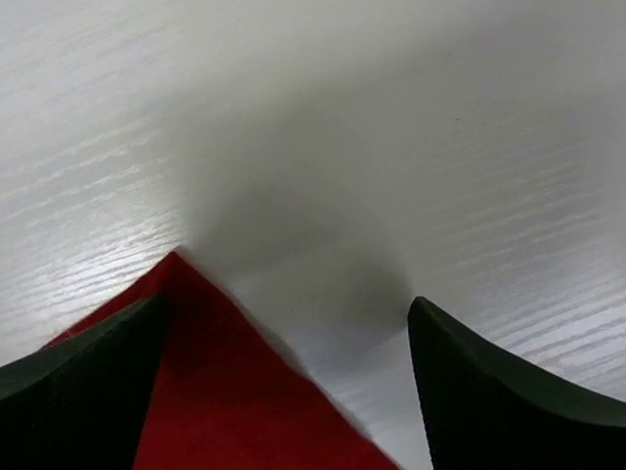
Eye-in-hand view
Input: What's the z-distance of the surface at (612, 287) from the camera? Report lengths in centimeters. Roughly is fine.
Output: From the viewpoint of this photo, the surface at (612, 287) is 15 centimeters away.
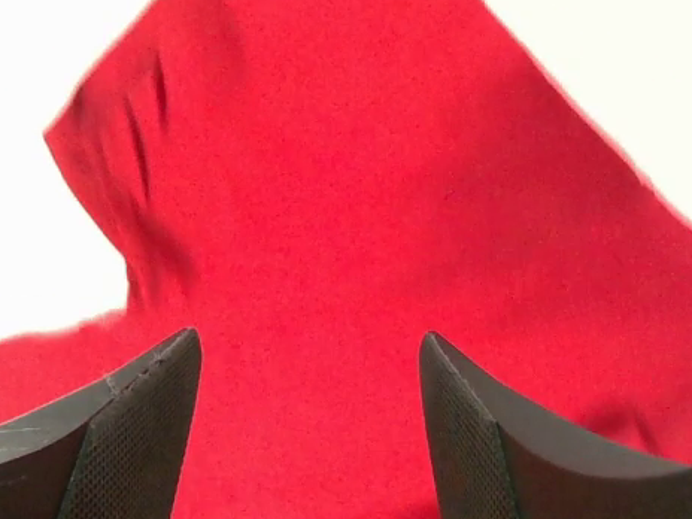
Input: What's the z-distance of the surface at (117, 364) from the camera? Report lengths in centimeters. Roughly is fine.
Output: From the viewpoint of this photo, the surface at (117, 364) is 29 centimeters away.
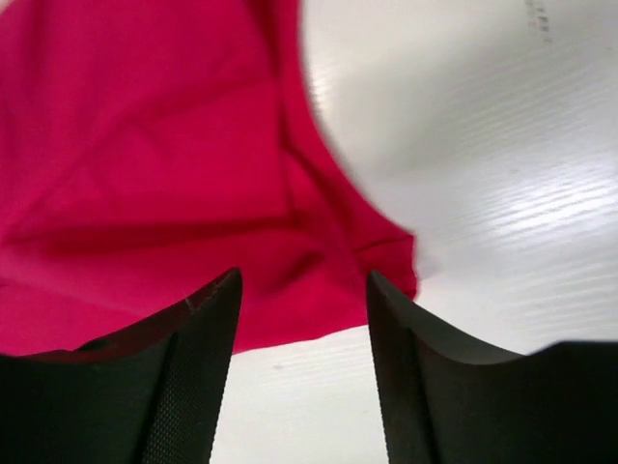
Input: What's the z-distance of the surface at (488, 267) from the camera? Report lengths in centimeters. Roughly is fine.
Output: From the viewpoint of this photo, the surface at (488, 267) is 20 centimeters away.
